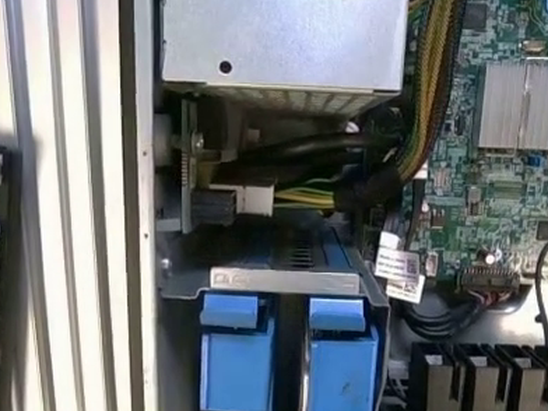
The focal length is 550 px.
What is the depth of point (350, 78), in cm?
14.0
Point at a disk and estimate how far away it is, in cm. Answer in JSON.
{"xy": [344, 365], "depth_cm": 16.8}
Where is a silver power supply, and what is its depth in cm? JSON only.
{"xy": [278, 7], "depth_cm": 13.6}
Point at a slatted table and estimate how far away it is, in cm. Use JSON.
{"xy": [60, 215], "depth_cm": 31.5}
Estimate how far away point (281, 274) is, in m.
0.16
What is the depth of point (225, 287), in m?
0.16
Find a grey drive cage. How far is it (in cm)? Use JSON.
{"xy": [287, 280], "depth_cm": 16.2}
